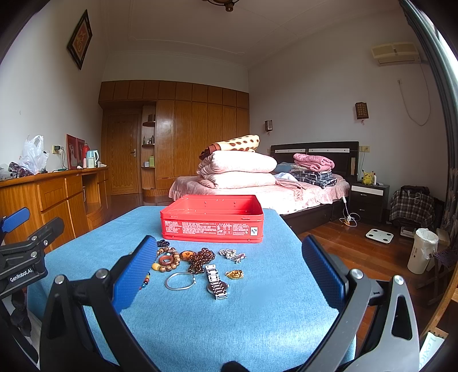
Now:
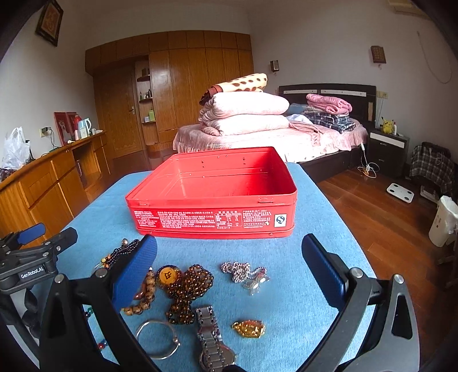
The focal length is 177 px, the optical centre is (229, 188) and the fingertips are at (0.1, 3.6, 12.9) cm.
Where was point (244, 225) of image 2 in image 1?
[233, 233]
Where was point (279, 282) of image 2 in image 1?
[252, 259]
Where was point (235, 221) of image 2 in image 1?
[228, 230]
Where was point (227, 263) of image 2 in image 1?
[222, 250]
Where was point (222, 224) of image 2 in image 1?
[220, 231]
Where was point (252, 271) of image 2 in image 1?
[237, 254]
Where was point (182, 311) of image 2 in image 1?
[197, 267]
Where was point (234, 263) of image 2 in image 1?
[227, 249]
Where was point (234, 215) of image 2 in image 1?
[227, 226]
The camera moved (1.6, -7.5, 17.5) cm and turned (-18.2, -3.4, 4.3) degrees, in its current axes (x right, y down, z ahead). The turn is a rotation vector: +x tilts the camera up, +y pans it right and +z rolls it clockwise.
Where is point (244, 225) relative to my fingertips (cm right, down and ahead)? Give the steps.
Match in image 1: (233, 233)
Lens distortion: small
Without the rotation = (233, 233) rotated by (18.2, 3.4, -4.3) degrees = (245, 175)
Parallax in y = 175 - 225 = -50 px
Pixels from centre = 175 - 188 = -13 px
Depth = (focal length × move down - pixels from centre × move ahead) / parallax = (177 × (-7.5) - (-13) × 17.5) / (-50) = (-1327.5 - (-227.5)) / (-50) = -1100 / (-50) = 22.0 cm
Right of the camera ≈ 2.0 cm
Down from the camera ≈ 4.7 cm
Offset = (right, down, depth) - fingertips = (2.0, 4.7, 22.0) - (0.1, 3.6, 12.9) = (1.9, 1.1, 9.1) cm
Between the fingers? no
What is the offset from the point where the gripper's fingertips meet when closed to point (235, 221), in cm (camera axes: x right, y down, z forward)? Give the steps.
Match in image 1: (228, 230)
Lens distortion: small
Without the rotation = (228, 230) rotated by (18.2, 3.4, -4.3) degrees = (239, 173)
Parallax in y = 173 - 221 = -48 px
Pixels from centre = 173 - 188 = -15 px
Depth = (focal length × move down - pixels from centre × move ahead) / parallax = (177 × (-7.5) - (-15) × 17.5) / (-48) = (-1327.5 - (-262.5)) / (-48) = -1065 / (-48) = 22.2 cm
Right of the camera ≈ 0.9 cm
Down from the camera ≈ 4.3 cm
Offset = (right, down, depth) - fingertips = (0.9, 4.3, 22.2) - (0.1, 3.6, 12.9) = (0.8, 0.7, 9.3) cm
Between the fingers? no
